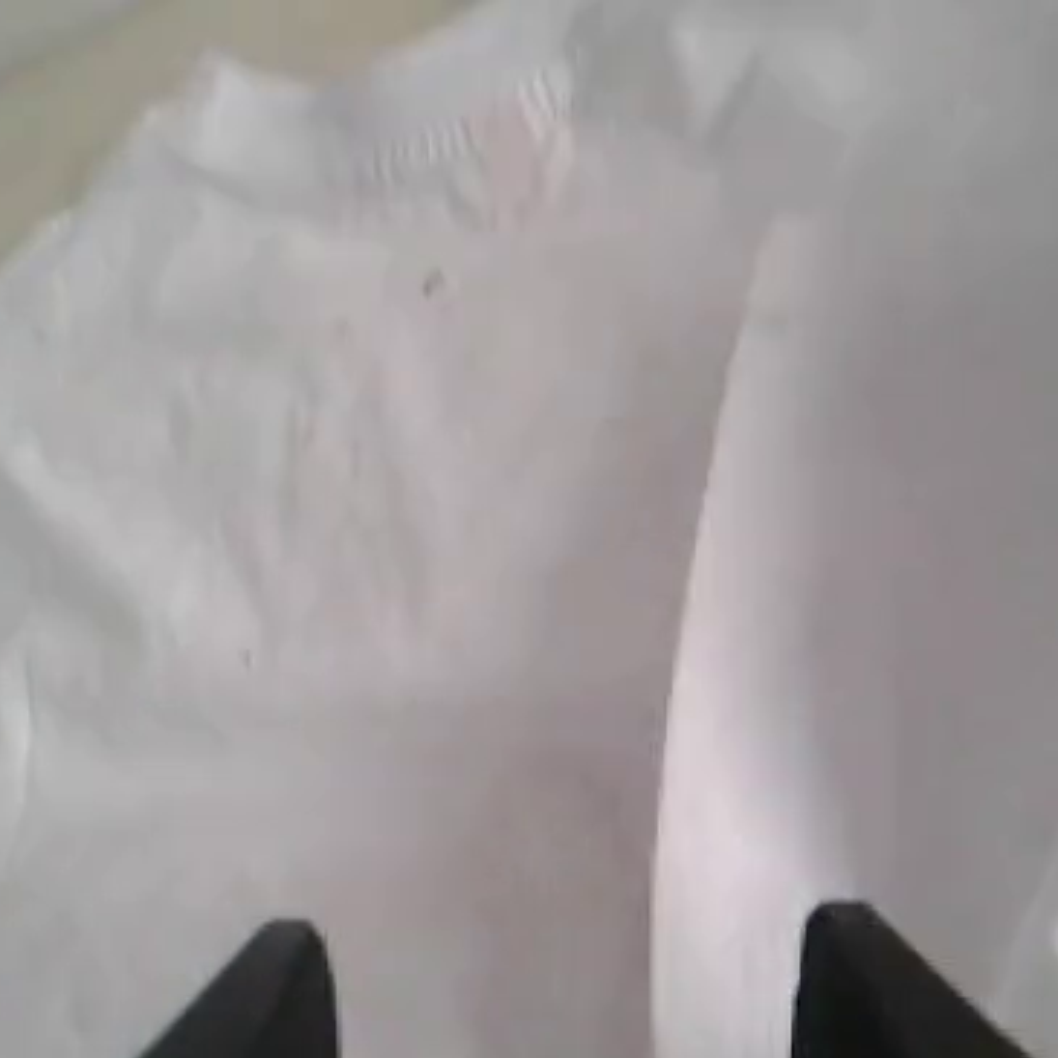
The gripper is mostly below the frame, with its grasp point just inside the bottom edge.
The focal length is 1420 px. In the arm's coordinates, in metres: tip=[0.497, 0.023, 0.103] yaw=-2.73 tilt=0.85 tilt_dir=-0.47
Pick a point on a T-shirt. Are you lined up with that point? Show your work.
T-shirt: at (357, 523)
Going straight down, the gripper lands at: (970, 1034)
Offset right in the picture: about -0.112 m
Offset up in the picture: about 0.094 m
Picture right, in the arm's axes = (cos(yaw), sin(yaw)) = (cos(-2.73), sin(-2.73)) = (-0.916, -0.400)
Picture up, in the arm's axes = (-sin(yaw), cos(yaw)) = (0.400, -0.916)
Move = offset right * picture right + offset up * picture up = -0.112 * (-0.916, -0.400) + 0.094 * (0.400, -0.916) = (0.140, -0.041) m
New position = tip + move = (0.497, 0.023) + (0.140, -0.041) = (0.637, -0.018) m
Distance to move = sqrt(0.140^2 + (-0.041)^2) = 0.146 m
Lined up (within 0.02 m)? 0.146 >= 0.02, so no
